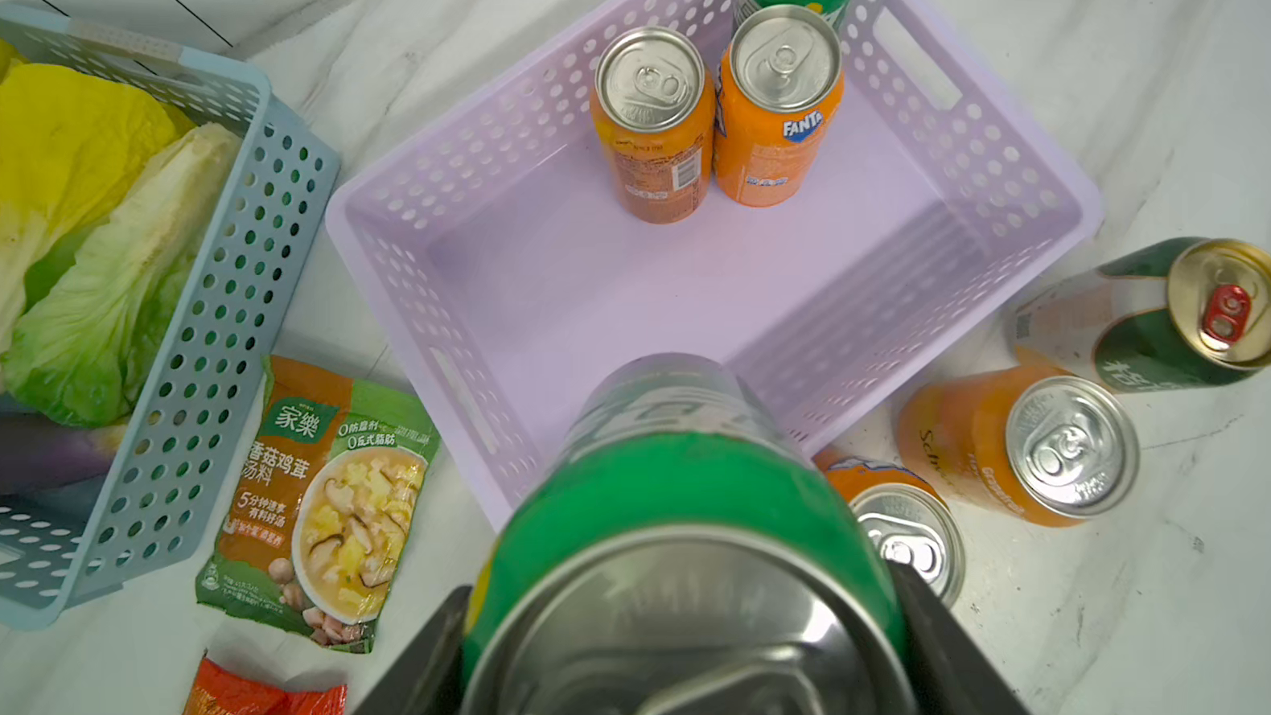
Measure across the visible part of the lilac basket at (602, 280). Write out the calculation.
True size ≈ 33.3 cm
Edge pixels: (433, 421), (966, 46)
Size in pixels = √((966 - 433)² + (421 - 46)²) = 652 px
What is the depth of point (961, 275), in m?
0.35
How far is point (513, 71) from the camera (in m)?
0.31
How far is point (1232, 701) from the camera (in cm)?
30.3
